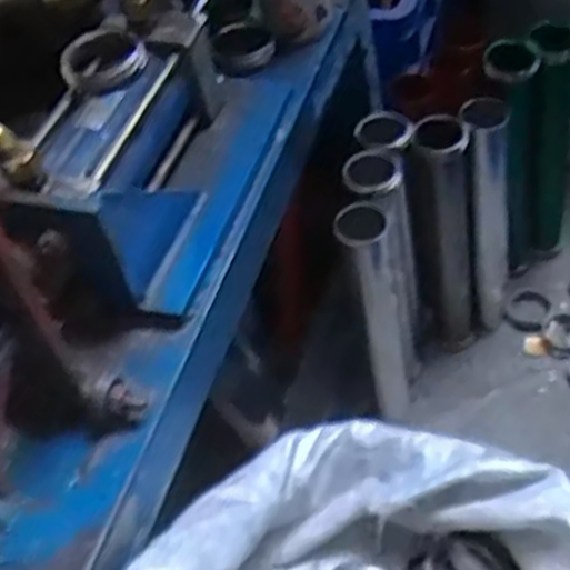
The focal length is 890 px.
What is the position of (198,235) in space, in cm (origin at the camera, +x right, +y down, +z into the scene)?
(-6.2, -3.7, 66.5)

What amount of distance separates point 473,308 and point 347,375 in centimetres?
22.6

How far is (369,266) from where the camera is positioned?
934mm

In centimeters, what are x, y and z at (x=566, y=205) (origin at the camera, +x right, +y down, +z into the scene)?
(38.3, -10.8, 117.8)

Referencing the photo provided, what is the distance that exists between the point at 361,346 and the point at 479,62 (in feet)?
1.11

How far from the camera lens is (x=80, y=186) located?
1.945 ft

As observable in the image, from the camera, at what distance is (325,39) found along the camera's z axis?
801mm

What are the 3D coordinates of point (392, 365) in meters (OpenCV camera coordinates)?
(0.121, 0.088, 0.998)

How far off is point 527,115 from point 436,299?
0.25 m

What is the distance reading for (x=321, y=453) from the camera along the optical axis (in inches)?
27.82

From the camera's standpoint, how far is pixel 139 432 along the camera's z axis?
0.56 metres

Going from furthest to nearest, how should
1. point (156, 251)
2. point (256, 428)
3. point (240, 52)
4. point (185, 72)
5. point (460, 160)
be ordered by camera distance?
point (256, 428) → point (460, 160) → point (240, 52) → point (185, 72) → point (156, 251)

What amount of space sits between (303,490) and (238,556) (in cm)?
12.4

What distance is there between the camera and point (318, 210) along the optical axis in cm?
105.3

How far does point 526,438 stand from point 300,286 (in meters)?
0.33

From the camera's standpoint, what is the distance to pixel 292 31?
0.78 meters

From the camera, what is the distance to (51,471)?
573 mm

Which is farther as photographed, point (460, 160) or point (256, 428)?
point (256, 428)

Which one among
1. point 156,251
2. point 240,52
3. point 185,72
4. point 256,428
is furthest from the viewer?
point 256,428

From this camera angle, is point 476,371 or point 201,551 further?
point 476,371

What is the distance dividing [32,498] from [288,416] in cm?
48.3

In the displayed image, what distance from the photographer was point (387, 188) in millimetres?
879

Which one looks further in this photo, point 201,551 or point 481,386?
point 481,386
